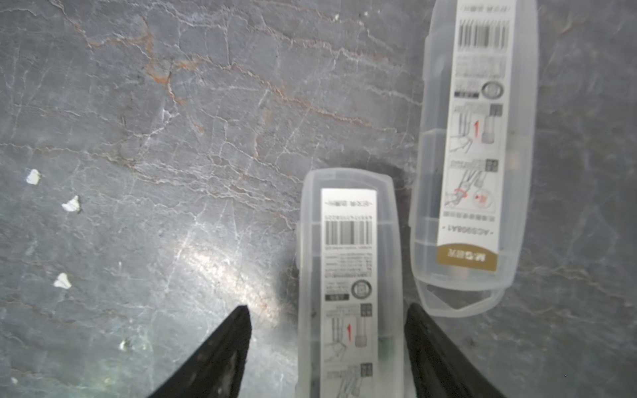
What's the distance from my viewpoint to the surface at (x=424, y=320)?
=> The surface at (x=424, y=320) is at a depth of 8.4 cm.
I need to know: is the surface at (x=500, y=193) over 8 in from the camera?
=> no
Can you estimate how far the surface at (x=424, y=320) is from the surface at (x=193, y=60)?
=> The straight-line distance between the surface at (x=193, y=60) and the surface at (x=424, y=320) is 16.6 cm.
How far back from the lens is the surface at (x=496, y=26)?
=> The range from the camera to the surface at (x=496, y=26) is 9.8 cm.
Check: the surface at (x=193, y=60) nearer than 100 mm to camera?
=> no
